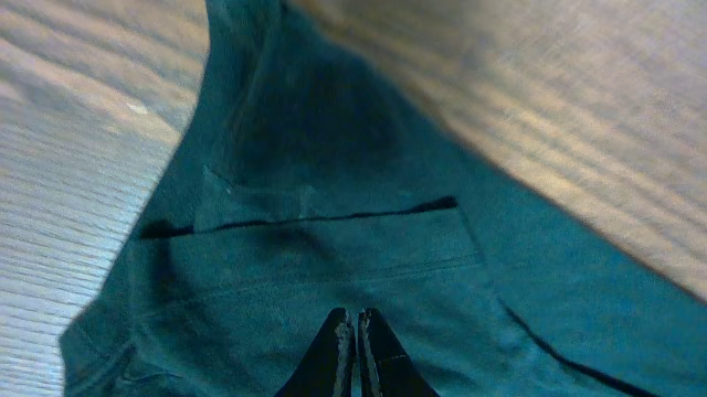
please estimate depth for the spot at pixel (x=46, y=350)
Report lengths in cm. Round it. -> approx. 14 centimetres
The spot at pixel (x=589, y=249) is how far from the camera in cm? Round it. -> approx. 18 centimetres
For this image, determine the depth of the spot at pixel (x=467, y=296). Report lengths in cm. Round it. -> approx. 17 centimetres
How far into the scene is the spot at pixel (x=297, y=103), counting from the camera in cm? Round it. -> approx. 14 centimetres
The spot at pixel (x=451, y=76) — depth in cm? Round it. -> approx. 15 centimetres
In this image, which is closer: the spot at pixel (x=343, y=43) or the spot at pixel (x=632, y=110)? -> the spot at pixel (x=343, y=43)
